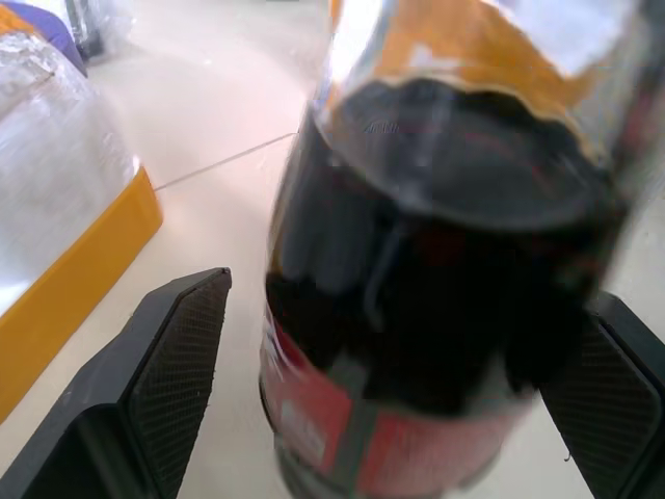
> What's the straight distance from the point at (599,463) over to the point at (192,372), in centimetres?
Approx. 7.2 cm
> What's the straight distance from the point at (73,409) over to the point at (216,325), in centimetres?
Approx. 3.7 cm
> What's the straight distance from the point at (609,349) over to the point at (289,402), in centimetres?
Approx. 5.7 cm
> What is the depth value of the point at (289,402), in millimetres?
Approx. 78 mm
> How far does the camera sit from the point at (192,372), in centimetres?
Approx. 7.6 cm
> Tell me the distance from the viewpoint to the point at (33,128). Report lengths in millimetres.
Approx. 135 mm
